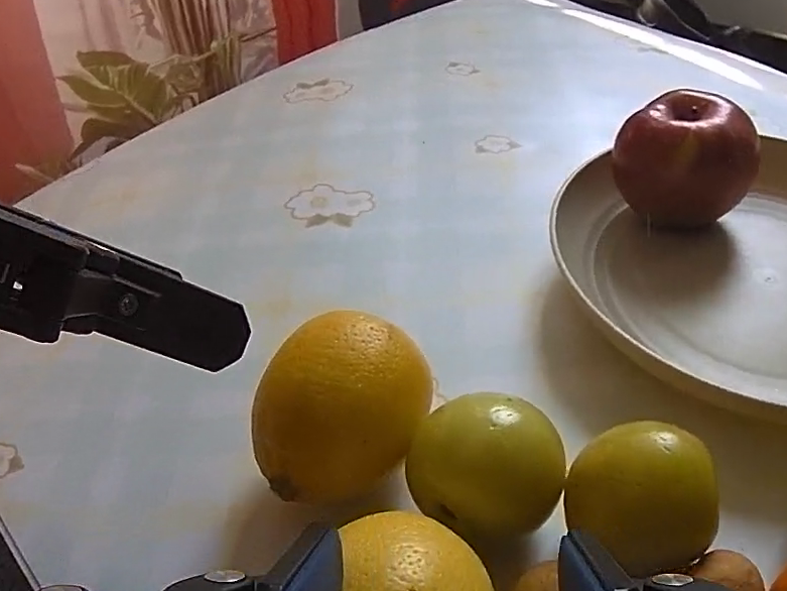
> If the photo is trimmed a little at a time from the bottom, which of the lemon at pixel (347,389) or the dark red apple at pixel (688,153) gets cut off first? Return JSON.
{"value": "the lemon"}
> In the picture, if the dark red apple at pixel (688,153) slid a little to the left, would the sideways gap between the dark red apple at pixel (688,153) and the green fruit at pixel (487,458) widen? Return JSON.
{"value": "no"}
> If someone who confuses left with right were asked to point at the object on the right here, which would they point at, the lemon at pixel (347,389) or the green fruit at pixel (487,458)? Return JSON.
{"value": "the lemon"}
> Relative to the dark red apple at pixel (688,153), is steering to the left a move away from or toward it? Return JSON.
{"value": "away from"}
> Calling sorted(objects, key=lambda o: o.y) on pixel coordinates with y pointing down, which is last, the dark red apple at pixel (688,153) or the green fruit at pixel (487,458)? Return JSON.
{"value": "the green fruit"}
